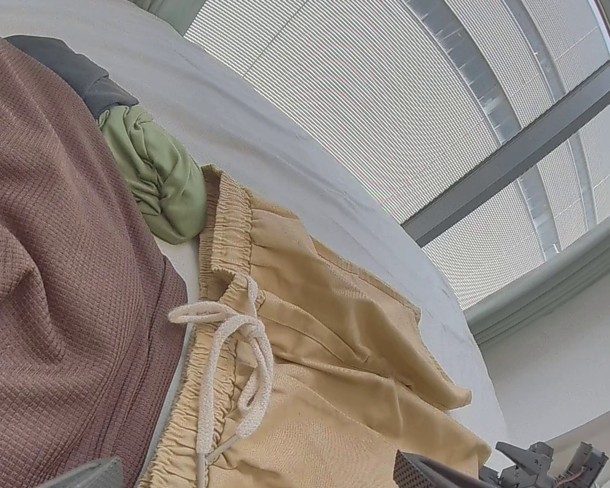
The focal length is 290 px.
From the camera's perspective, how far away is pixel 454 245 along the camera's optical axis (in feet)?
5.062

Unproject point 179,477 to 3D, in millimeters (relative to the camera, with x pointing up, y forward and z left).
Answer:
(-103, 95, 54)

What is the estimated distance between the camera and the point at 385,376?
0.277 meters

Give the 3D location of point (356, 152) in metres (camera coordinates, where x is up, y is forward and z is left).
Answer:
(0.417, 1.343, -0.235)

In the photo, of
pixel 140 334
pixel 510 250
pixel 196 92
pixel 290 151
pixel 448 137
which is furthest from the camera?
pixel 510 250

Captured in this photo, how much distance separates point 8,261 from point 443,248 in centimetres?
170.1

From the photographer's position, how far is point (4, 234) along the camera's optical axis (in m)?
0.079

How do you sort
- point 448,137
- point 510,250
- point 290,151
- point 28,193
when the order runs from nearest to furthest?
point 28,193
point 290,151
point 448,137
point 510,250

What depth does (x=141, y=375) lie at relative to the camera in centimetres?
12.4

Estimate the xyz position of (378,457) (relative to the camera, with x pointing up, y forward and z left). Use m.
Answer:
(-0.193, 0.227, -0.078)

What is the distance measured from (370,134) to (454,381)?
106.0 cm

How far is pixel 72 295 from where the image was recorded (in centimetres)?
9.8

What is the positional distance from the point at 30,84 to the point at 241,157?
30.3 cm

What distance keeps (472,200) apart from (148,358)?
5.109 ft

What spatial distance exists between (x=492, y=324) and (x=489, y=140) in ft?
3.756

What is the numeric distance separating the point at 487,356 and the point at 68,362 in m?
2.365

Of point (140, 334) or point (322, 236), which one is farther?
point (322, 236)

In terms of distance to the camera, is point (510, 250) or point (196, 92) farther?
point (510, 250)

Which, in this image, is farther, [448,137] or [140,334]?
[448,137]

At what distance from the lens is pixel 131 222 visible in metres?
0.179

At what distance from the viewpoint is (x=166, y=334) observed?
15.3 cm

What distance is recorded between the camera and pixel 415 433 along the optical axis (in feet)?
0.925

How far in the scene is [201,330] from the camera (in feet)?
0.537
